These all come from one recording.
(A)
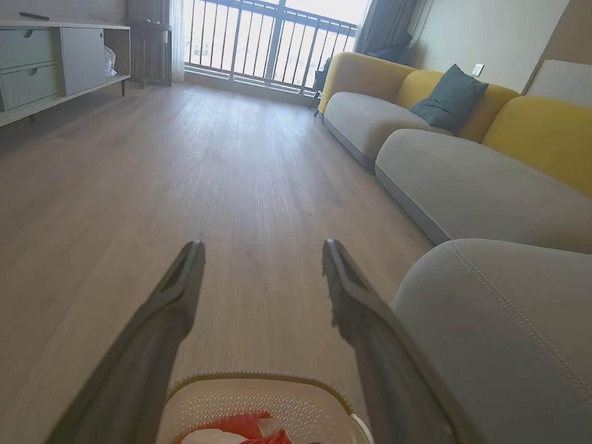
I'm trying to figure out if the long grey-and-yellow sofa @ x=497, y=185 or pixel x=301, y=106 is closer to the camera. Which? long grey-and-yellow sofa @ x=497, y=185
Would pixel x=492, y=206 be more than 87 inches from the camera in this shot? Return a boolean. False
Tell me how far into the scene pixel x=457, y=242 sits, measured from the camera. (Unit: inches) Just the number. 24.9
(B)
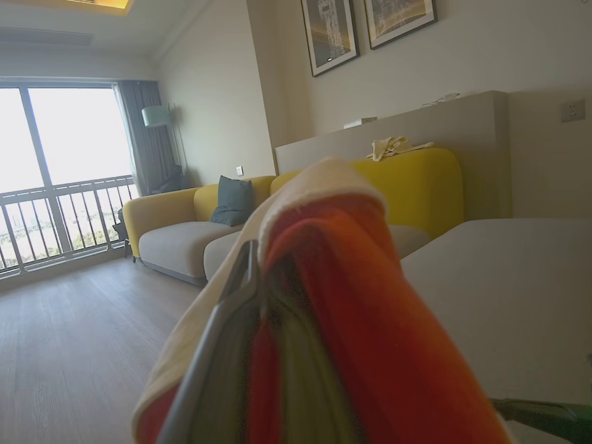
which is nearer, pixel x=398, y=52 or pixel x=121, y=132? pixel x=398, y=52
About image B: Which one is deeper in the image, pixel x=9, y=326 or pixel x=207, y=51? pixel x=207, y=51
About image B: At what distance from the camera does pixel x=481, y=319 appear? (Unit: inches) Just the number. 21.4
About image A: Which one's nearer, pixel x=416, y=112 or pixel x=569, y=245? pixel x=569, y=245
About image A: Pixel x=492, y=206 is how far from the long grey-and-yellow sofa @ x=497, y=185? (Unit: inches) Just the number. 3.5
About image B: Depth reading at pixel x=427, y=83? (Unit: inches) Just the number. 66.4
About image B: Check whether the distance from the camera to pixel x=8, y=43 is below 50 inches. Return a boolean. False
